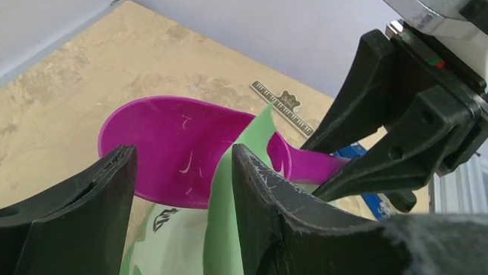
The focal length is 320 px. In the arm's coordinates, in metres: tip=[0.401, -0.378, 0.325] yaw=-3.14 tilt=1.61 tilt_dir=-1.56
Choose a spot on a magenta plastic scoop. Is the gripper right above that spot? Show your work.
Magenta plastic scoop: pixel (182, 129)
Spot straight below the gripper: (170, 200)
Error right in the picture ≈ 0.003 m
Error up in the picture ≈ 0.033 m
Picture right, in the arm's axes = (cos(yaw), sin(yaw)) = (cos(-3.14), sin(-3.14)) = (-1.000, -0.002)
Picture up, in the arm's axes = (-sin(yaw), cos(yaw)) = (0.002, -1.000)
Move = error right × picture right + error up × picture up = 0.003 × (-1.000, -0.002) + 0.033 × (0.002, -1.000) = (-0.003, -0.033) m
Goal = tip + move = (0.401, -0.378) + (-0.003, -0.033) = (0.398, -0.411) m
Length of the move = √((-0.003)² + (-0.033)²) = 0.033 m
Lined up (within 0.02 m)? 0.033 ≥ 0.02, so no
